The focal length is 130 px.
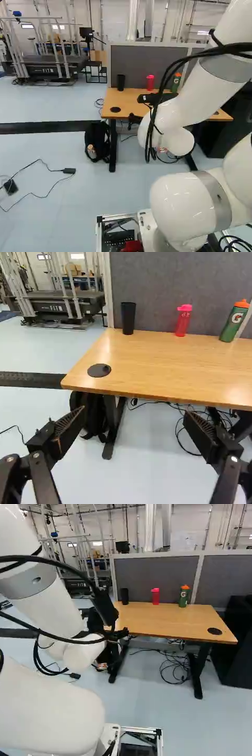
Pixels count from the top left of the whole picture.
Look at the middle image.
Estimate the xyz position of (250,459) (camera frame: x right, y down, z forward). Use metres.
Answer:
(0.876, 0.576, 0.775)

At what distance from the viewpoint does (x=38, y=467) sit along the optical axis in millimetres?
95

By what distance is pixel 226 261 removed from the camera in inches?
23.34

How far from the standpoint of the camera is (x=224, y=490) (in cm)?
7.3

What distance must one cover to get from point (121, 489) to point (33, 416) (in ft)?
3.131

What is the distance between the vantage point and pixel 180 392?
0.408 meters

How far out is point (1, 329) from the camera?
297.8 centimetres

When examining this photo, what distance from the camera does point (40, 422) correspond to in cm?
108.4

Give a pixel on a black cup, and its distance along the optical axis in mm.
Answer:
(128, 318), 717 mm

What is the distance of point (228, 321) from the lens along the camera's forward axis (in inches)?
26.06

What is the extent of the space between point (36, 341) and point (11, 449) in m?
2.042

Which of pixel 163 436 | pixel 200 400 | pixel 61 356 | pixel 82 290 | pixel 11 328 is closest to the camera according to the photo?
pixel 200 400

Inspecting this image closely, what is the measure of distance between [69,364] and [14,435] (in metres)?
1.002

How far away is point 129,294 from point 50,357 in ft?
5.328

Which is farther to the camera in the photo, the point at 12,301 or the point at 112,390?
the point at 12,301

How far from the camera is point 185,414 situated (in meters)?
0.171

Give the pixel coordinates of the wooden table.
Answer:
[172, 364]

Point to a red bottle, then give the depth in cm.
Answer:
(183, 320), 71.4 cm

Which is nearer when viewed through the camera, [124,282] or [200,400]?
[200,400]

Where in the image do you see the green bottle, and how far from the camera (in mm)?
(234, 323), 644 mm

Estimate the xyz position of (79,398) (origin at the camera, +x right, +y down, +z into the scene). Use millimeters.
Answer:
(-287, 131, 797)
